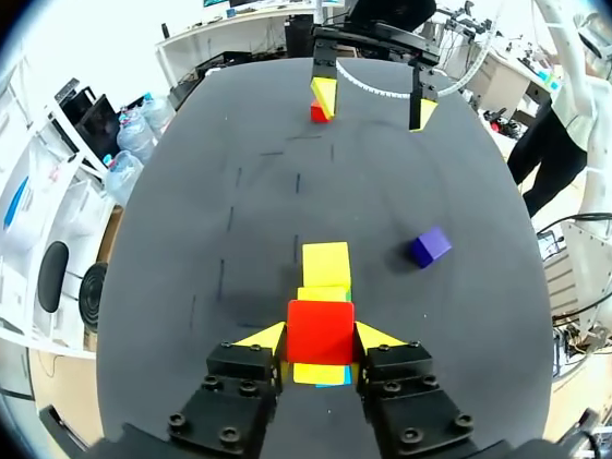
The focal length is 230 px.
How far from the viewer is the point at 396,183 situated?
0.29 m

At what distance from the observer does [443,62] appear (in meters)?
1.64

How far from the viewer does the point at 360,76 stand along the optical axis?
436 mm

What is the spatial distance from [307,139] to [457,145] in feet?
0.87

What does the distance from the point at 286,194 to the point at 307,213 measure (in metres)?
0.04

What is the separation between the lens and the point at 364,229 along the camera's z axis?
0.26 metres

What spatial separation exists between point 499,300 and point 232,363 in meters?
0.30

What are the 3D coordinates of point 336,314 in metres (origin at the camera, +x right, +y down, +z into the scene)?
(0.014, 0.039, 0.100)

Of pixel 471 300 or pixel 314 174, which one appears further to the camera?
pixel 314 174

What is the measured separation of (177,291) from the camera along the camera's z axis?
0.24m

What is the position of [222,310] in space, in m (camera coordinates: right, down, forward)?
(-0.093, 0.087, 0.228)

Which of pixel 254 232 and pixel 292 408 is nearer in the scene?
pixel 292 408

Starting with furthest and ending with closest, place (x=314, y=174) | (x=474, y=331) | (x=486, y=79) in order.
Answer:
(x=486, y=79) > (x=314, y=174) > (x=474, y=331)

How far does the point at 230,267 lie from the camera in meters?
0.25

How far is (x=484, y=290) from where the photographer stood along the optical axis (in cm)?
21.1

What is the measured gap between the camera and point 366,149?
319 millimetres

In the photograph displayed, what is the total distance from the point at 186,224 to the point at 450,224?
1.147ft
